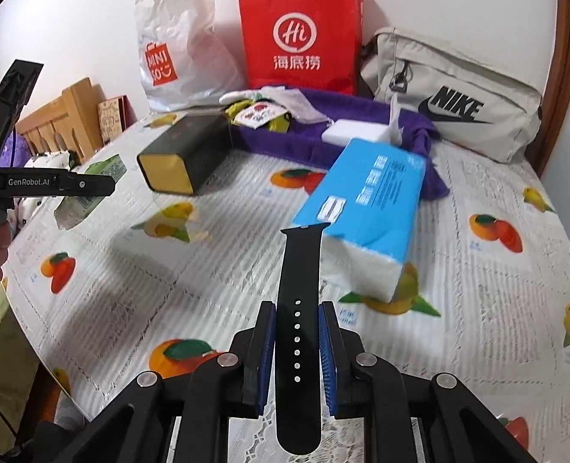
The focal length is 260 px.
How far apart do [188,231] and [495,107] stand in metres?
0.51

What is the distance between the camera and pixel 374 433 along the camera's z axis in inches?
1.84

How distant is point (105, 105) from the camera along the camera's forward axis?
2.443 feet

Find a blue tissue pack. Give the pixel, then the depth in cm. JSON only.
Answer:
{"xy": [360, 202], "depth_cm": 19.7}

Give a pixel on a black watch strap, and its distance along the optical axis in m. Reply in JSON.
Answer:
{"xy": [298, 335], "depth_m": 0.112}

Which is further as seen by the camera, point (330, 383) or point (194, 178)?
point (194, 178)

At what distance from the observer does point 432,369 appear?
6.10 inches

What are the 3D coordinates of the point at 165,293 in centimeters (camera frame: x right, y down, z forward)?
(-10.9, 5.5, 21.9)

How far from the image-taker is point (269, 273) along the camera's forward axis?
0.748ft

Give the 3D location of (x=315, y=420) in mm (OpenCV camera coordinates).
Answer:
(12, 79, 89)

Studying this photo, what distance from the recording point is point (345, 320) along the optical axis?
0.19 m

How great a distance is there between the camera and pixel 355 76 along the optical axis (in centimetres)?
45.1

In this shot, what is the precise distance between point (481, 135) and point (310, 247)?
1.402 feet

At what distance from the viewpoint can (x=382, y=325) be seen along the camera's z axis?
0.612 ft

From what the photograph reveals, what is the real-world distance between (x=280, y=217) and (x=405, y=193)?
0.426 ft

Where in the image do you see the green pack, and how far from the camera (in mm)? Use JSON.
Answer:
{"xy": [76, 209], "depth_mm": 176}

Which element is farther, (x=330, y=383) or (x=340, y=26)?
(x=340, y=26)

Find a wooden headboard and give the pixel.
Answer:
(64, 121)

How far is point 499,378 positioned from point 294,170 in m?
0.33

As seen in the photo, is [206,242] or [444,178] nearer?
[206,242]

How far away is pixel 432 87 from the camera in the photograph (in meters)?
0.35
